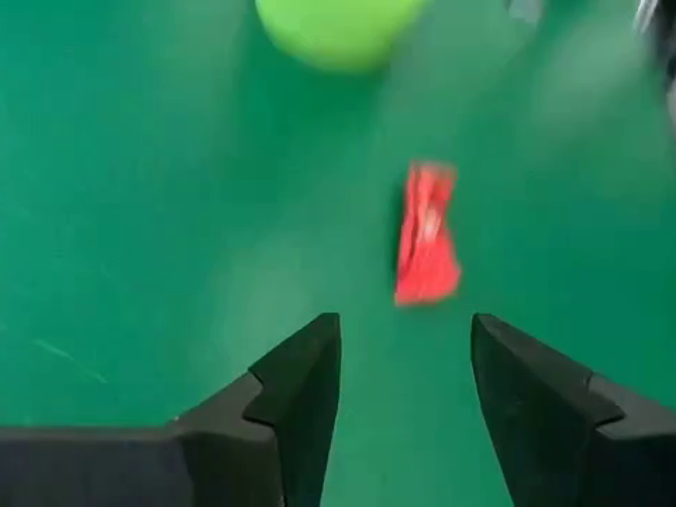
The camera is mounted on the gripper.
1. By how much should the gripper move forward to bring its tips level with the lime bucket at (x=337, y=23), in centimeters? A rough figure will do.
Still 22 centimetres.
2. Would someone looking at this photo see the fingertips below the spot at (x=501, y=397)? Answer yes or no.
No.
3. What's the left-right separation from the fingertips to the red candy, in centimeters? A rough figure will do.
2 centimetres to the right, more or less.
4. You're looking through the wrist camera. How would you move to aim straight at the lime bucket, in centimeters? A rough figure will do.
Adjust 3 centimetres to the left and 10 centimetres up.
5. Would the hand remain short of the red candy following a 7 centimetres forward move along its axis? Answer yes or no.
yes
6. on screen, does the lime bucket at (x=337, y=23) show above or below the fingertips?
In the shot, the lime bucket at (x=337, y=23) is above the fingertips.
